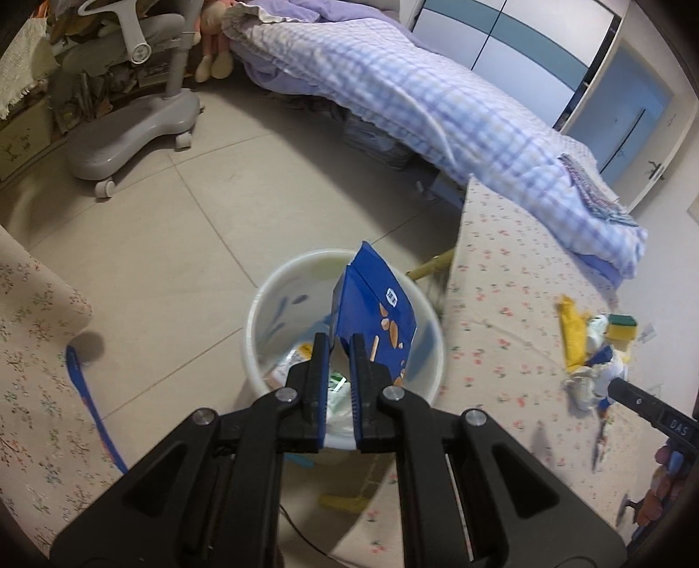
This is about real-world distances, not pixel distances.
<question>How far is point x=477, y=74 to point x=393, y=206?</question>
<answer>I get 204.0 cm.</answer>
<question>Find the distance between point x=376, y=72 and the camera.</question>
<answer>It's roughly 56.1 cm from the lens.</answer>
<question>Estimate the camera's range to point x=393, y=206.</question>
<answer>About 81.7 cm from the camera.</answer>
<question>How much distance separates the camera from point x=204, y=280?</question>
<answer>About 52.8 cm from the camera.</answer>
